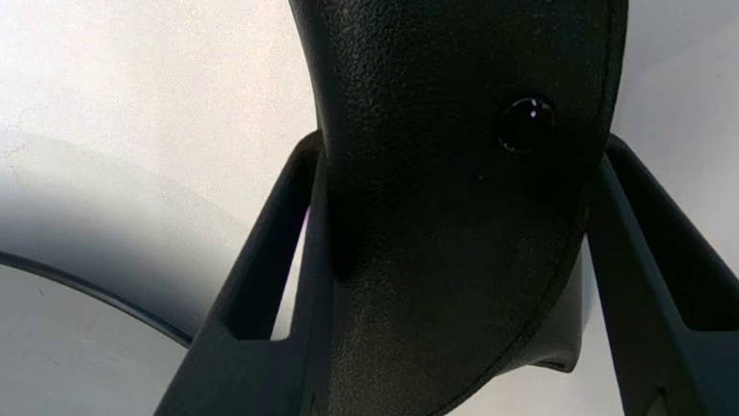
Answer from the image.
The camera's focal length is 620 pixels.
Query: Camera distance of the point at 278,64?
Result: I'd say 145mm.
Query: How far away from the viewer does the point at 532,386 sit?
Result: I'd say 178mm.
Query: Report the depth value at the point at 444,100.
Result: The depth is 110mm.
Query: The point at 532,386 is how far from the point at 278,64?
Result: The distance is about 113mm.
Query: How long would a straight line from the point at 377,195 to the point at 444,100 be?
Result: About 23mm apart.
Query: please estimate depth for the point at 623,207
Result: Roughly 105mm from the viewpoint.
